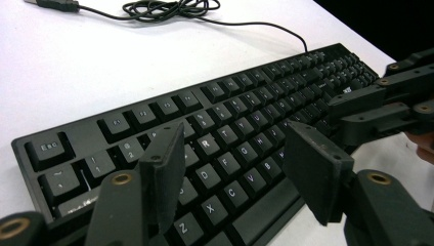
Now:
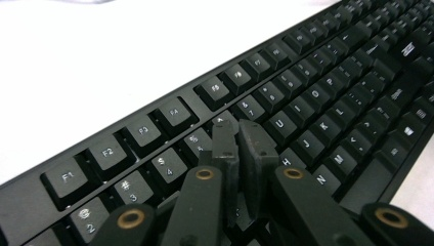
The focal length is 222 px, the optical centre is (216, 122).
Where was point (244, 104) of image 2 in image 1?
[234, 101]
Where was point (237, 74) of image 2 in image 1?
[231, 83]
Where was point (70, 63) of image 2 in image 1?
[111, 61]
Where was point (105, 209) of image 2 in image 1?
[141, 145]
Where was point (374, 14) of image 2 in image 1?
[325, 65]
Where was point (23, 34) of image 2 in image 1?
[79, 37]
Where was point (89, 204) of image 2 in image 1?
[130, 141]
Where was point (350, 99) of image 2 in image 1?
[305, 112]
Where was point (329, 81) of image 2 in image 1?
[292, 99]
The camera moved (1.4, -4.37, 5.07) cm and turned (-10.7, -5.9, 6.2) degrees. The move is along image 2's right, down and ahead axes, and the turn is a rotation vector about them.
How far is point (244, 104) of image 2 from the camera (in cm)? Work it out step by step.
In image 1: (234, 101)
Lens distortion: small
Without the rotation = (234, 101) rotated by (10.7, 5.9, -6.2) degrees = (254, 54)
Parallax in y = 54 - 104 = -50 px
Pixels from centre = 54 - 122 = -68 px
Depth = (focal length · move down - pixels from centre · move ahead) / parallax = (222 · (-4.37) - (-68) · 5.07) / (-50) = (-970.14 - (-344.76)) / (-50) = -625.38 / (-50) = 12.5 cm
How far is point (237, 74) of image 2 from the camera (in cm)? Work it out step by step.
In image 1: (231, 83)
Lens distortion: small
Without the rotation = (231, 83) rotated by (10.7, 5.9, -6.2) degrees = (249, 35)
Parallax in y = 35 - 74 = -39 px
Pixels from centre = 35 - 122 = -87 px
Depth = (focal length · move down - pixels from centre · move ahead) / parallax = (222 · (-4.37) - (-87) · 5.07) / (-39) = (-970.14 - (-441.09)) / (-39) = -529.05 / (-39) = 13.6 cm
